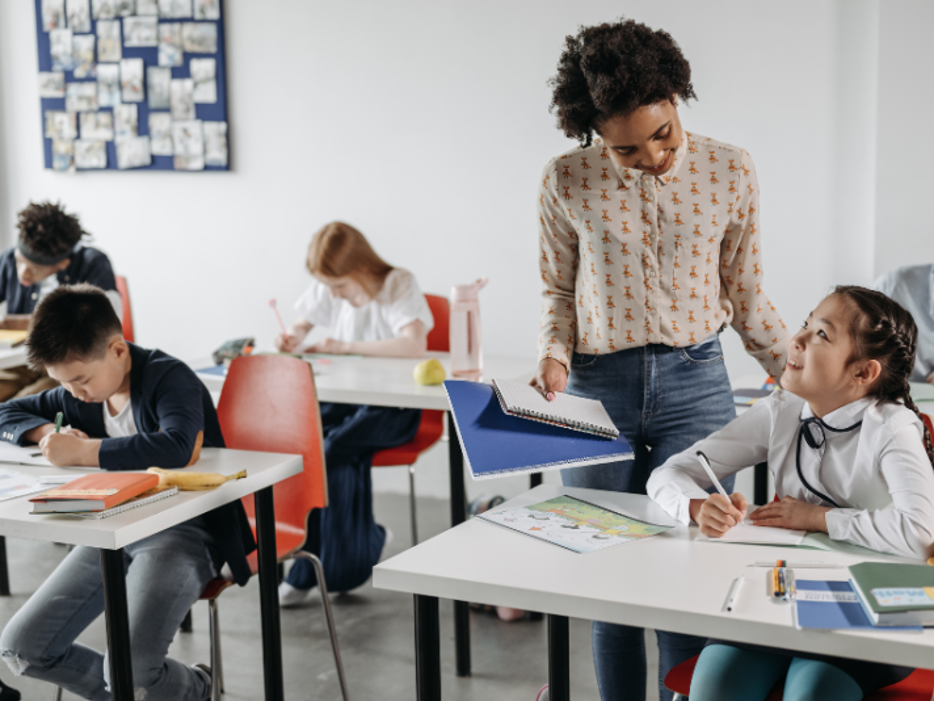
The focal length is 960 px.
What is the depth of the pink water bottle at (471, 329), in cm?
273.0
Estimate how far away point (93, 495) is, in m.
1.675
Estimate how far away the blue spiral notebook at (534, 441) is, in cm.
159.4
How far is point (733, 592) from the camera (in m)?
1.217
